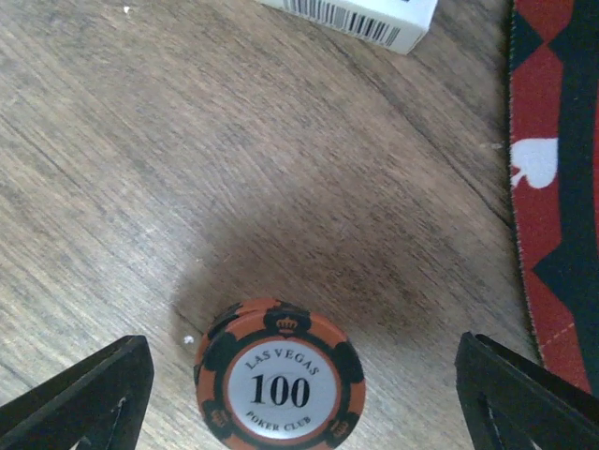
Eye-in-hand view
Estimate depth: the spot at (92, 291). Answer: About 10.9 centimeters.
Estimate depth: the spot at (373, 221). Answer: About 10.3 centimeters.
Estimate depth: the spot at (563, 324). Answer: About 10.3 centimeters.
